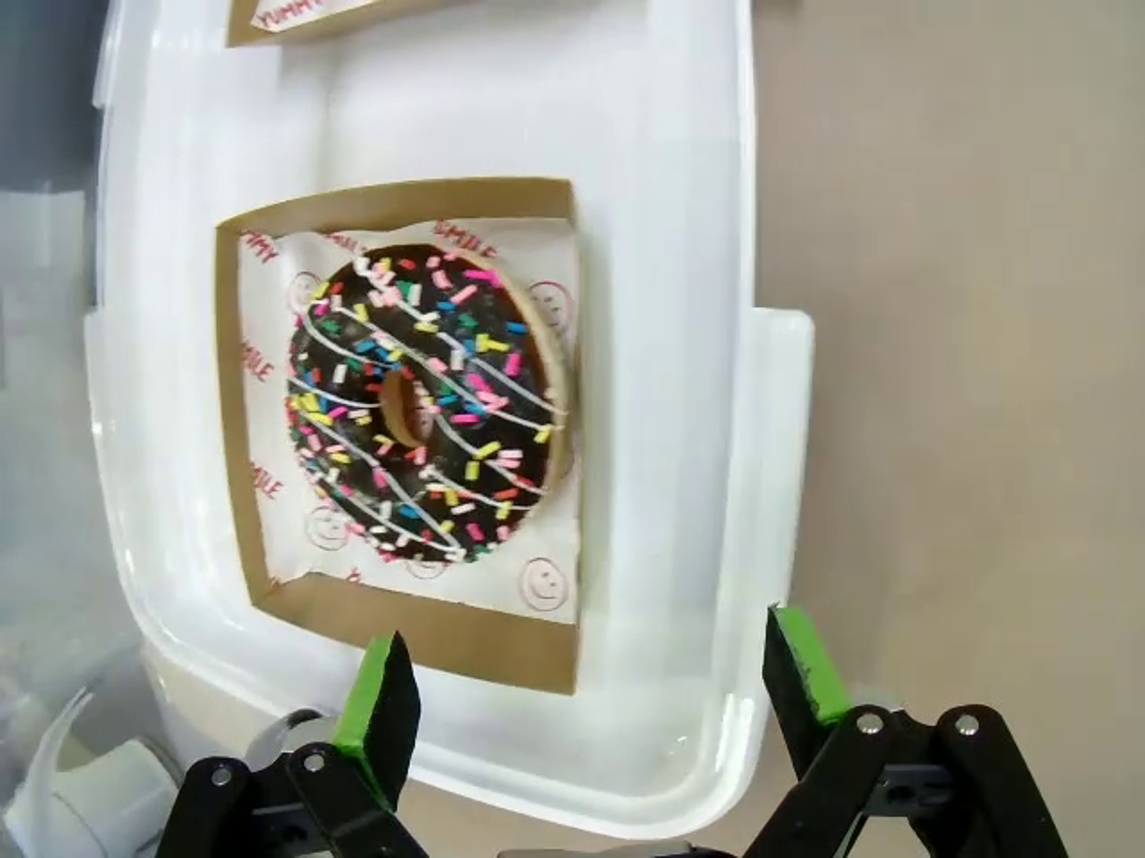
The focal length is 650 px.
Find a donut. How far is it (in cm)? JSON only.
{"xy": [426, 388], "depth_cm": 16.7}
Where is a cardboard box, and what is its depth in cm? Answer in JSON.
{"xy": [487, 644], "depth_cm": 20.2}
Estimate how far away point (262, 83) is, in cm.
20.8
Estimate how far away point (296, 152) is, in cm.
20.8
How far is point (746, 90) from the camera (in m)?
0.14
